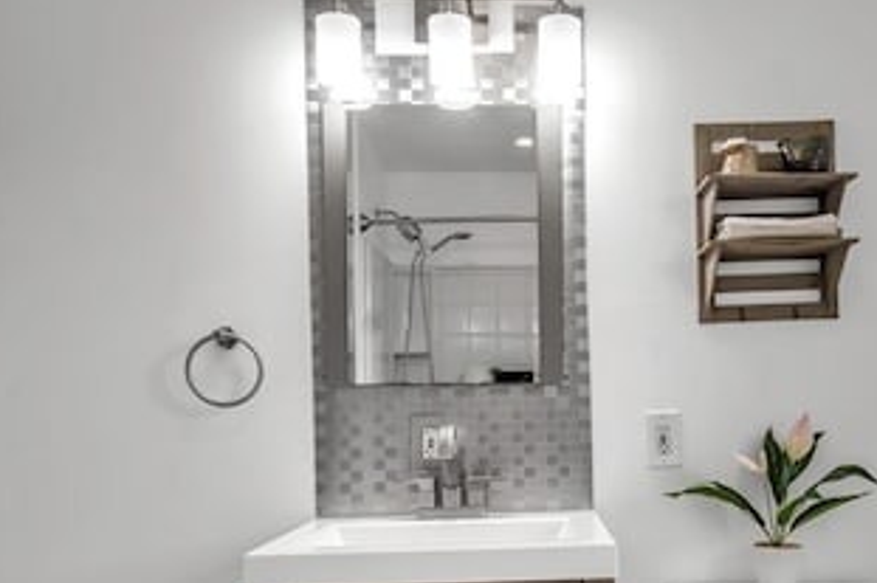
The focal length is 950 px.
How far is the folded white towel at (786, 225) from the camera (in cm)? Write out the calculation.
Opposite edges: (717, 228), (840, 225)
Real size ≈ 25.4 cm
Size in pixels = √((840 - 717)² + (228 - 225)²) = 123 px
Distance = focal length · real size / size in pixels = 950 · 25.4 / 123 = 196.2 cm
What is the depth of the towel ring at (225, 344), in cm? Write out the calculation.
Opposite edges: (225, 325), (225, 409)
Real size ≈ 18.5 cm
Size in pixels = 409 - 325 = 84 px
Distance = focal length · real size / size in pixels = 950 · 18.5 / 84 = 209.2 cm
